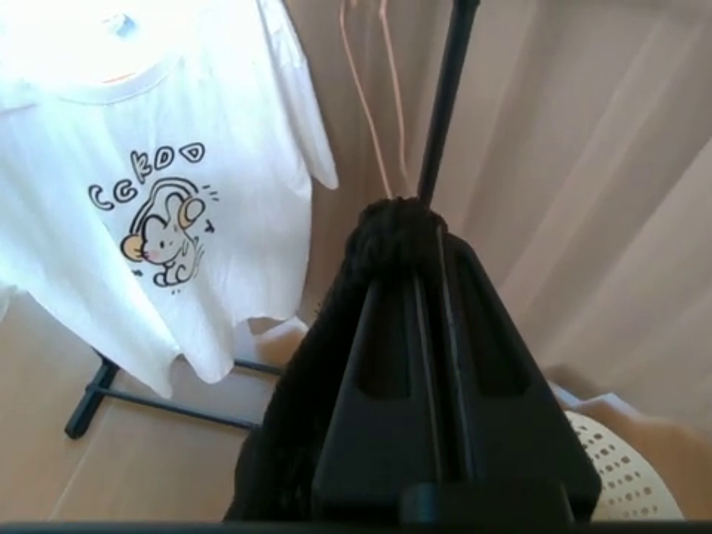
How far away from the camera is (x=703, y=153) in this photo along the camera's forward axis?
64.2cm

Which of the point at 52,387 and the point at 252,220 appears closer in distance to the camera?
the point at 252,220

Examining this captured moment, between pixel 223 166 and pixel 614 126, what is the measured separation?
56.8cm

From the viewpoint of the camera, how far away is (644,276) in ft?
2.905

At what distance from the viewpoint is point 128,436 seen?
128.8 cm

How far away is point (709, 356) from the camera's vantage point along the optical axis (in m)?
1.050

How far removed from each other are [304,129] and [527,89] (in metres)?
0.325

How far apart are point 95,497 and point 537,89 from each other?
51.93 inches

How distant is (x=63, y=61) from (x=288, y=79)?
0.253 meters

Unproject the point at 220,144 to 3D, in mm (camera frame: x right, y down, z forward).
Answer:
(-189, -171, 687)

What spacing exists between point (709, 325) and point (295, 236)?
869mm

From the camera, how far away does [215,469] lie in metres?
1.251

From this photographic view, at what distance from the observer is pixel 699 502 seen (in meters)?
1.256

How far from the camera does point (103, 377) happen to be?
1.352 meters

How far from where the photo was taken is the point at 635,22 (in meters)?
0.549

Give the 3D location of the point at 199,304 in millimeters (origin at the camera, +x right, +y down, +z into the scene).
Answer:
(-273, 66, 864)

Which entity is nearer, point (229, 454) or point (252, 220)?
point (252, 220)

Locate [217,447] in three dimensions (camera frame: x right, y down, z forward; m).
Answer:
(-0.361, 0.471, 1.283)

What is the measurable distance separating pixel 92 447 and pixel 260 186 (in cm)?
93.2

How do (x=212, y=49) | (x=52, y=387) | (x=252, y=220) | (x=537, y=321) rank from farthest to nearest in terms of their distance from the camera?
(x=52, y=387) > (x=537, y=321) > (x=252, y=220) > (x=212, y=49)

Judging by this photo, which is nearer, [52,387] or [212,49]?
[212,49]

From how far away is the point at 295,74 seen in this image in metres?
0.643

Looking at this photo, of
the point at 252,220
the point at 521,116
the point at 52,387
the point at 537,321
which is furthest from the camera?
the point at 52,387
